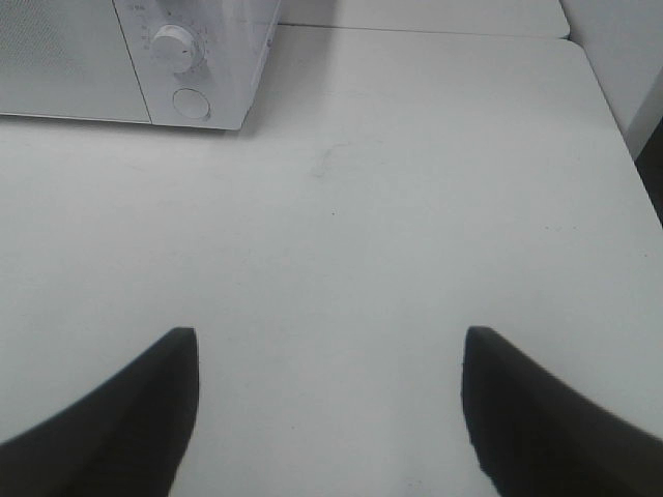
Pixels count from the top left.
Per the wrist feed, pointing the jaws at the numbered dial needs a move up.
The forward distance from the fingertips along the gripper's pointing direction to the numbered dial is 14.5 in.
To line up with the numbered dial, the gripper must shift left.
